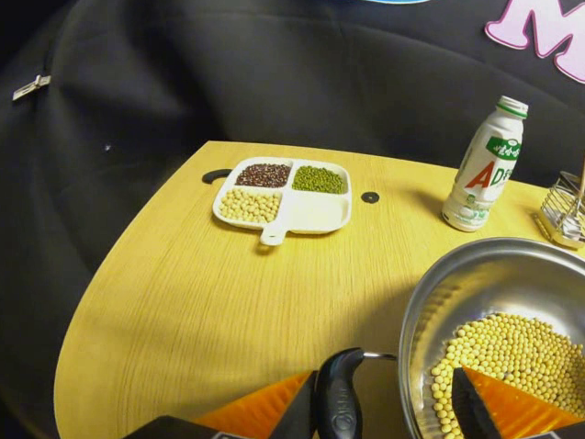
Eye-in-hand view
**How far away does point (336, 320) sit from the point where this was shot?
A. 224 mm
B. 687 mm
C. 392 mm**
A.

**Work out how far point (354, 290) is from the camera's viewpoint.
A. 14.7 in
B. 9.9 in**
B.

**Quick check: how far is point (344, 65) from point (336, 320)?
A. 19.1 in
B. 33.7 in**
A.

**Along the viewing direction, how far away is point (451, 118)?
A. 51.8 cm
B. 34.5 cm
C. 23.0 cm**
A.

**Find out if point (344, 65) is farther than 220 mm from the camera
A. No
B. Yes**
B.

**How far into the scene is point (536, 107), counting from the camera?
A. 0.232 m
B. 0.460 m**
B.

